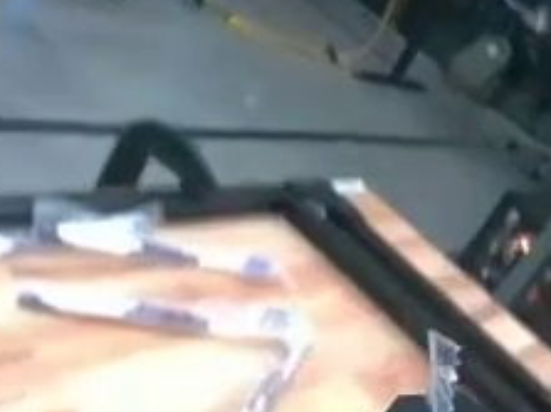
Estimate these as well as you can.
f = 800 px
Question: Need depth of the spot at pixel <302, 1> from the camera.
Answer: 5.556 metres.

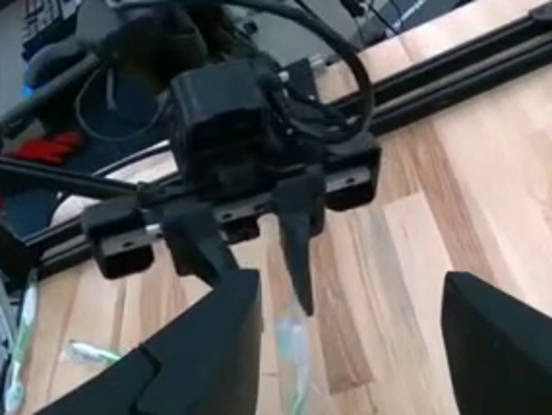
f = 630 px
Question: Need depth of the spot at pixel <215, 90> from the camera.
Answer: 0.340 metres.

